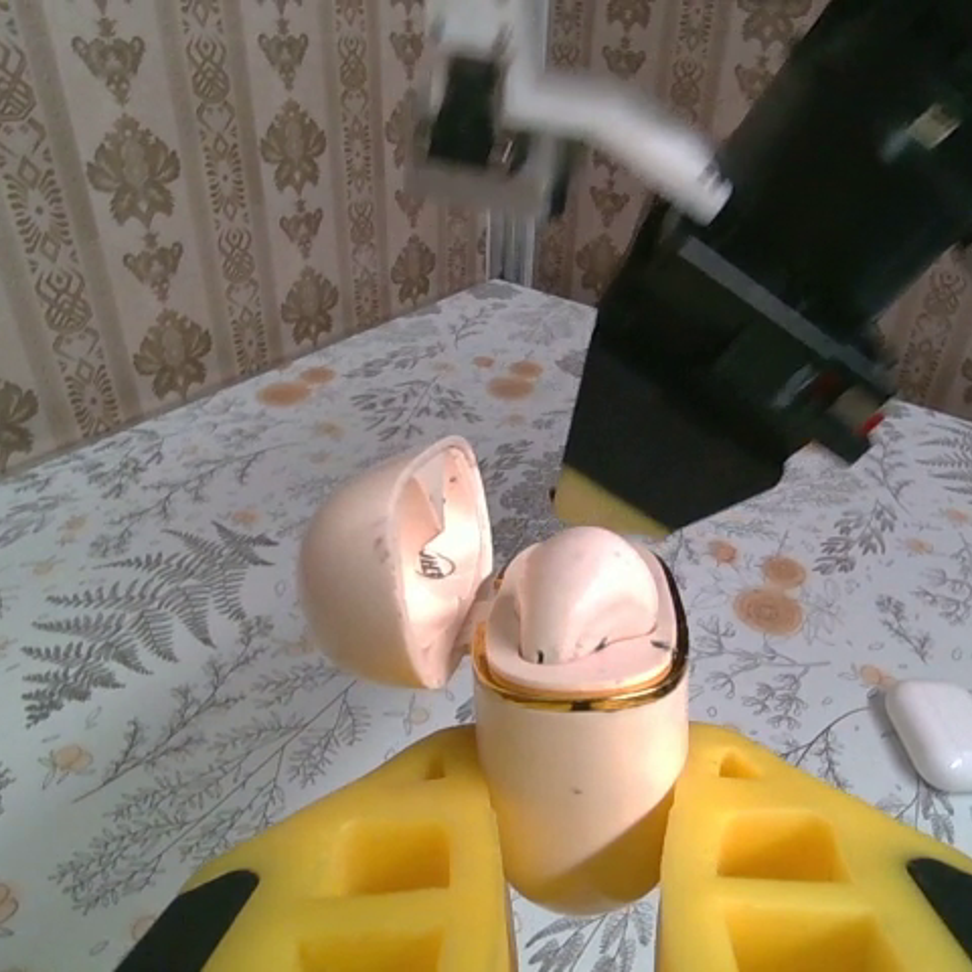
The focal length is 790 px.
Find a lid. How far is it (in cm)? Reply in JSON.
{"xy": [393, 561], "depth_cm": 7.1}
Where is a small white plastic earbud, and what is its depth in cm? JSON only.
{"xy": [584, 592], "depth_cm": 7.5}
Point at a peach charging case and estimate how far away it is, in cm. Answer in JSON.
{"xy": [574, 638], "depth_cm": 7.4}
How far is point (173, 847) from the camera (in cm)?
30.8
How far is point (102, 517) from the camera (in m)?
0.477
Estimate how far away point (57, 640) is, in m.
0.392
